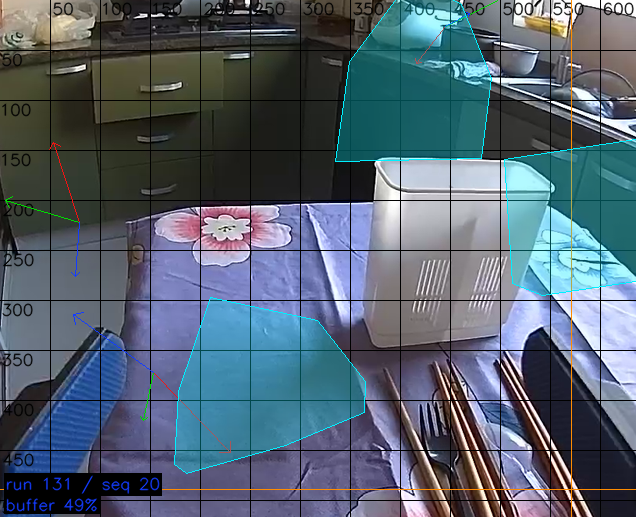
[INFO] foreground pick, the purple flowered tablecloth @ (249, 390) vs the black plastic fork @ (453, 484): the black plastic fork
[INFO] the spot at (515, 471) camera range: 0.312 m
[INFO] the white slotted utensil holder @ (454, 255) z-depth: 0.376 m
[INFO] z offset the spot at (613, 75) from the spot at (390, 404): 0.811 m
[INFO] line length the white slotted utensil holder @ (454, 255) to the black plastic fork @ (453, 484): 0.179 m
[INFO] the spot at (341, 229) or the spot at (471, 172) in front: the spot at (471, 172)
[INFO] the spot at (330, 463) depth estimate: 0.320 m
